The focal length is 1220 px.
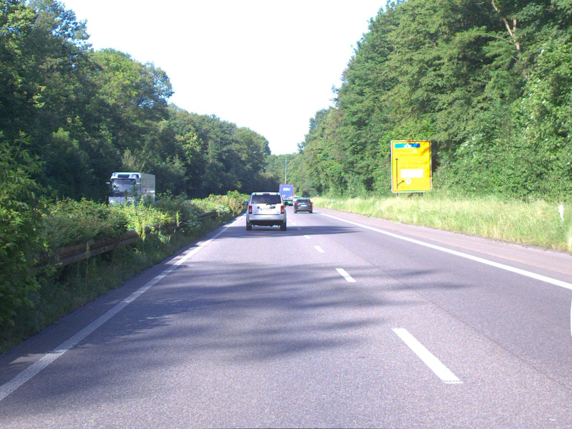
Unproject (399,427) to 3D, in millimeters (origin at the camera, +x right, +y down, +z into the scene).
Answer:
(757, 1415, 8198)

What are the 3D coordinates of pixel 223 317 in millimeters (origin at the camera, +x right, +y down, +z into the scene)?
(-791, 1294, 15471)

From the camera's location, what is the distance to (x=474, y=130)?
7732 cm

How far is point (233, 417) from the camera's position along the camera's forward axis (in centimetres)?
854

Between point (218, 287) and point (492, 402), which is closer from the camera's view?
point (492, 402)

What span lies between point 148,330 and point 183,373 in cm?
345

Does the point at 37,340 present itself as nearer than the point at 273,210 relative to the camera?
Yes

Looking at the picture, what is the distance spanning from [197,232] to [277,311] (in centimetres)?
2693

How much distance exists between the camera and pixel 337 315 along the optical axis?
15.8 metres

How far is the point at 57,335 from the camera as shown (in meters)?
13.4

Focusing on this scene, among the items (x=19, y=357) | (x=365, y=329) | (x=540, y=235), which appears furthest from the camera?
(x=540, y=235)

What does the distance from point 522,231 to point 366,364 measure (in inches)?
1216

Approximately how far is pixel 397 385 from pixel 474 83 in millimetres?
71335

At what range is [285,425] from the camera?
834cm

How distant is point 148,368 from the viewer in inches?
428

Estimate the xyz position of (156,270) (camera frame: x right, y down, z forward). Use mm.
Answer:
(-2608, 1115, 24574)

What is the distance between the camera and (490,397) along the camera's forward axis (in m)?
9.51

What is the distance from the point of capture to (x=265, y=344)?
12754 mm

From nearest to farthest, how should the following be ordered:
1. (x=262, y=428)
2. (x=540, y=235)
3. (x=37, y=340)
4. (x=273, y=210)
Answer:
(x=262, y=428) → (x=37, y=340) → (x=540, y=235) → (x=273, y=210)

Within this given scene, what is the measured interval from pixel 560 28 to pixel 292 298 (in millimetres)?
38074

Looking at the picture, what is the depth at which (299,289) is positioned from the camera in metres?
19.9

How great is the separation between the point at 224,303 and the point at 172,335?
162 inches
